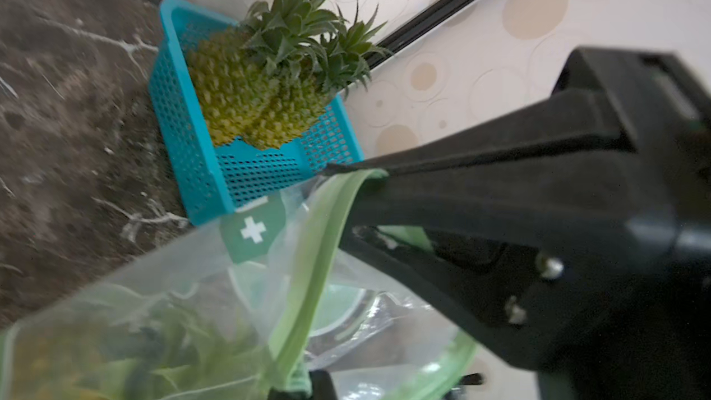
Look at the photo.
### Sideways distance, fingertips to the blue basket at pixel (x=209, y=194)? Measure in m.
left 0.096 m

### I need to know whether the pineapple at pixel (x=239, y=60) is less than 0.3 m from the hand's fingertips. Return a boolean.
false

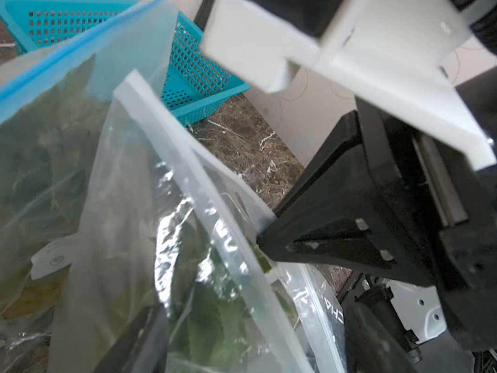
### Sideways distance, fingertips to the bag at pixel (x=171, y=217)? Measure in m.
left 0.037 m

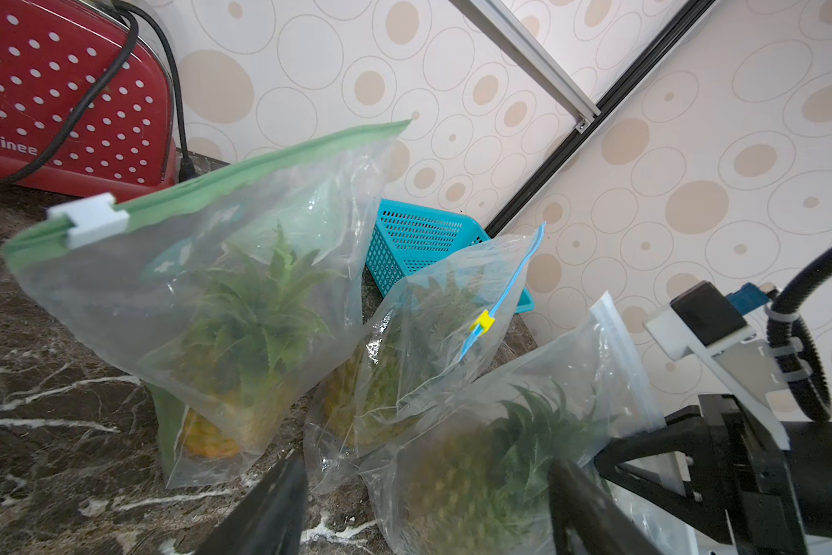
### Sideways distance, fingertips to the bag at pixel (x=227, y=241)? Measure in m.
left 0.091 m

